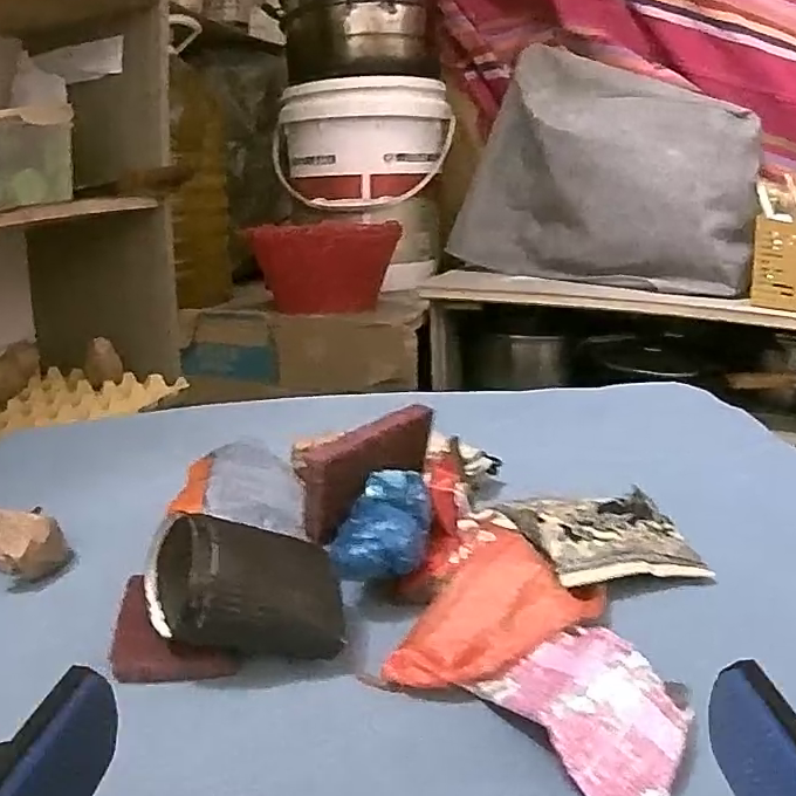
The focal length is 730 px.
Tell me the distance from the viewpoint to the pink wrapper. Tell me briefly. Maybe 24.1 centimetres.
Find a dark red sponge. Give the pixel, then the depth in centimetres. (361, 469), 37.7 centimetres
